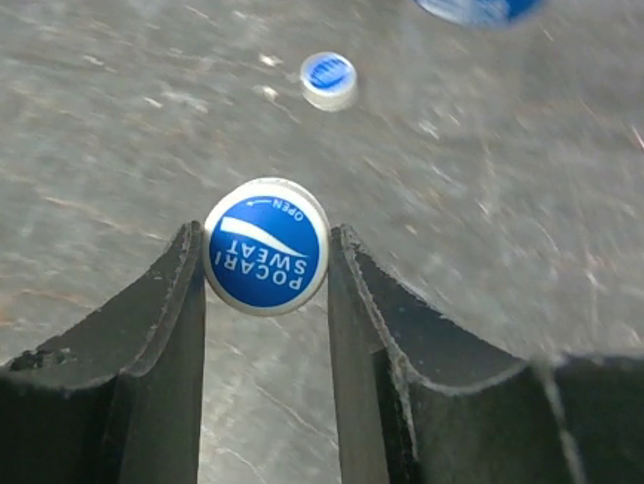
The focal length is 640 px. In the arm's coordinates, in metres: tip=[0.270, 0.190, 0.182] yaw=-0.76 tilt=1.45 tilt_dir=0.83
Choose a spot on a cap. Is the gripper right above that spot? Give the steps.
Cap: pixel (264, 259)
Going straight down, the gripper lands at: (270, 236)
Gap right in the picture ≈ 0.001 m
Gap up in the picture ≈ -0.011 m
Picture right, in the arm's axes = (cos(yaw), sin(yaw)) = (cos(-0.76), sin(-0.76)) = (0.725, -0.689)
Picture up, in the arm's axes = (-sin(yaw), cos(yaw)) = (0.689, 0.725)
Move = gap right × picture right + gap up × picture up = 0.001 × (0.725, -0.689) + (-0.011) × (0.689, 0.725) = (-0.007, -0.009) m
New position = tip + move = (0.270, 0.190) + (-0.007, -0.009) = (0.263, 0.181) m
Length of the move = √((-0.007)² + (-0.009)²) = 0.011 m
Lined up (within 0.02 m)? 0.011 < 0.02, so yes
